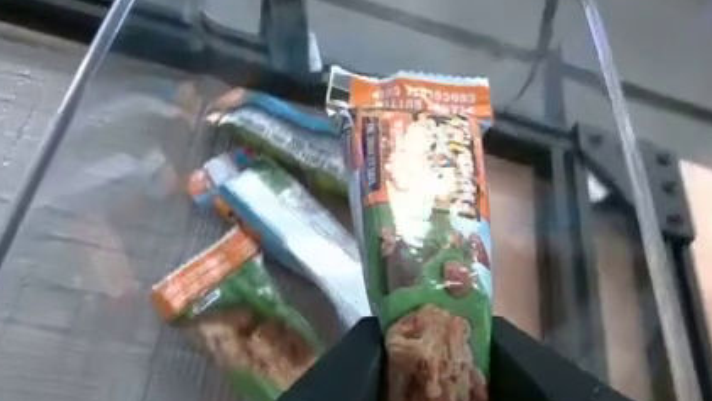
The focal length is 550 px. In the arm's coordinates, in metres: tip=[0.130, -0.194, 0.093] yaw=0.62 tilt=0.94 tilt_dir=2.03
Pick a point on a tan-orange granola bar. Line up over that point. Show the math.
Tan-orange granola bar: at (423, 227)
Spot straight below the gripper: (433, 336)
Offset right in the picture ≈ -0.008 m
Offset up in the picture ≈ 0.011 m
Picture right, in the arm's axes = (cos(yaw), sin(yaw)) = (cos(0.62), sin(0.62)) = (0.814, 0.581)
Picture up, in the arm's axes = (-sin(yaw), cos(yaw)) = (-0.581, 0.814)
Move = offset right * picture right + offset up * picture up = -0.008 * (0.814, 0.581) + 0.011 * (-0.581, 0.814) = (-0.013, 0.004) m
Goal = tip + move = (0.130, -0.194) + (-0.013, 0.004) = (0.117, -0.190) m
Distance to move = sqrt((-0.013)^2 + 0.004^2) = 0.014 m
Lined up before moving (within 0.02 m)? 0.014 < 0.02, so yes
